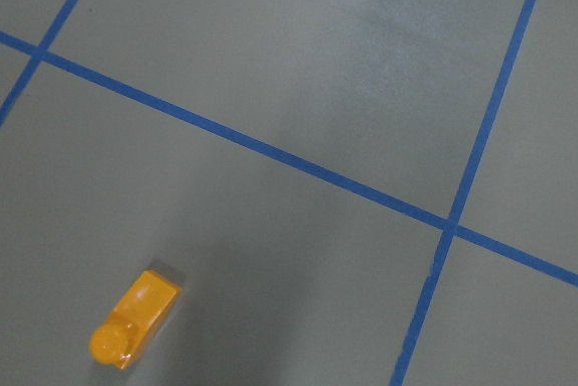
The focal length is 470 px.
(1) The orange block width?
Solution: 37mm
